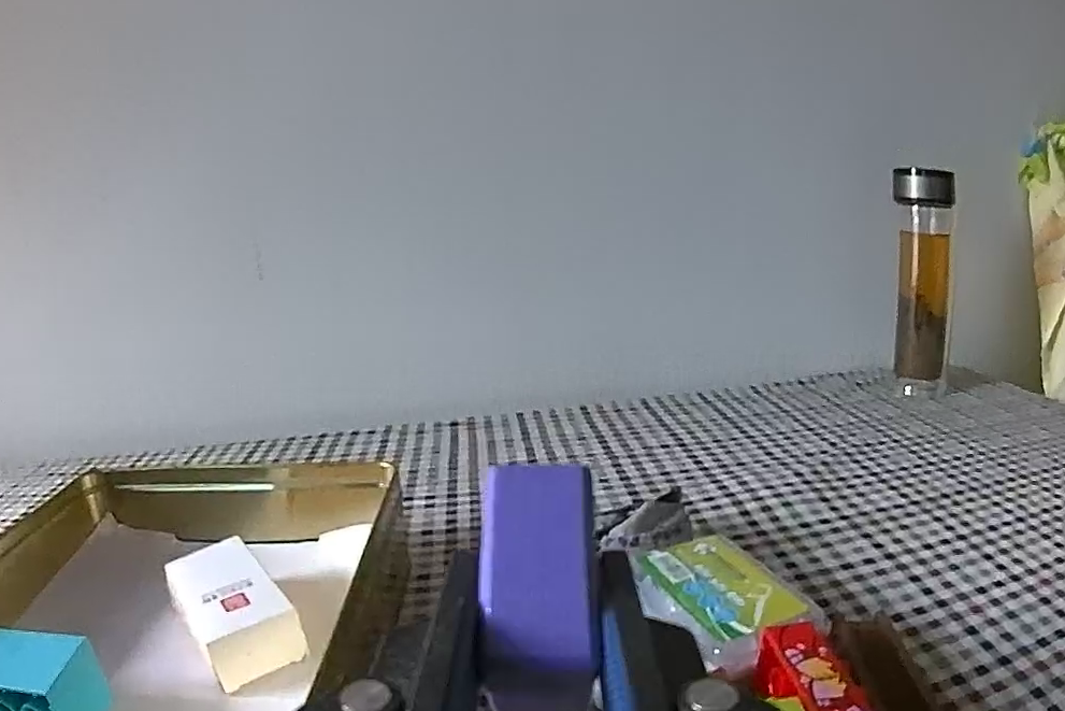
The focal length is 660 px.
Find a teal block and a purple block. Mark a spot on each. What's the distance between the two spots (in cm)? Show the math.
Teal block: at (32, 692), depth ≈ 15.7 cm
Purple block: at (534, 560), depth ≈ 10.4 cm
Difference in the image plane ≈ 18.4 cm
Depth difference = 15.7 - 10.4 = 5.3 cm
Total distance = sqrt(difference in the image plane^2 + depth difference^2) = sqrt(18.4^2 + 5.3^2) = 19.1 cm
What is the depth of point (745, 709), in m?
0.075
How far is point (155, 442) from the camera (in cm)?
52.4
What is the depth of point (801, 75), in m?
0.544
